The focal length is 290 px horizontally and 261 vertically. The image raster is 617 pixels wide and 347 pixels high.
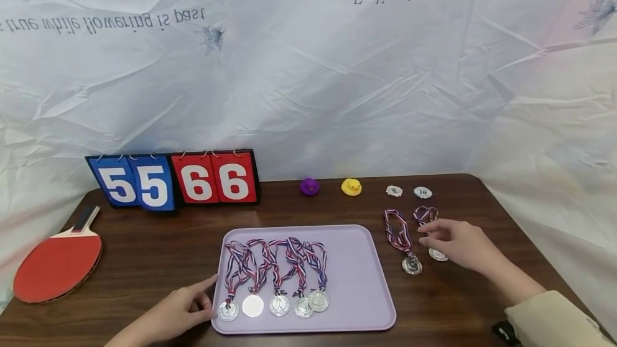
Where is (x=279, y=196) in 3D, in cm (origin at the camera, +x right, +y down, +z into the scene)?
(-7.4, 6.4, 71.9)

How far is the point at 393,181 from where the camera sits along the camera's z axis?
2.463 feet

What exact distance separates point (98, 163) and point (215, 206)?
0.27 meters

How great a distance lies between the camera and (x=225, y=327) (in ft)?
1.53

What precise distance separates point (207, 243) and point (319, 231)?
23.7 centimetres

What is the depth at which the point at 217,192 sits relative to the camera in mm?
639

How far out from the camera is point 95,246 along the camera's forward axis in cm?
55.6

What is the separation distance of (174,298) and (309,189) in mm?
378

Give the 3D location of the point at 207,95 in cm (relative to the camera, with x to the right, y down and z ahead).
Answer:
(-20.1, -17.1, 54.8)

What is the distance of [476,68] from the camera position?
1.797ft

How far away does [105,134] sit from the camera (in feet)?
1.76

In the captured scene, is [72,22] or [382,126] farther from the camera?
[382,126]

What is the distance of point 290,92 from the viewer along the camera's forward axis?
1.716ft

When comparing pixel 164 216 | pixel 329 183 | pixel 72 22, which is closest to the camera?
pixel 72 22

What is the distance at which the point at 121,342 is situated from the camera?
0.35 metres

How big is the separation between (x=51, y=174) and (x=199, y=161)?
332 millimetres

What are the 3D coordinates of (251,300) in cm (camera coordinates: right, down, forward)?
(-9.9, 24.5, 49.9)

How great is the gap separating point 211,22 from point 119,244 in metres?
0.52

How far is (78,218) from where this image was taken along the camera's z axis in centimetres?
61.0

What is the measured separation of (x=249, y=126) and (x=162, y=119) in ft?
0.60

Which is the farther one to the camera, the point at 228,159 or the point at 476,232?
the point at 228,159

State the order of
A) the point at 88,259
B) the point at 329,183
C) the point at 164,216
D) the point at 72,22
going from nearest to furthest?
the point at 72,22 < the point at 88,259 < the point at 164,216 < the point at 329,183

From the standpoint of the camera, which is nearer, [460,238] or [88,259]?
[460,238]
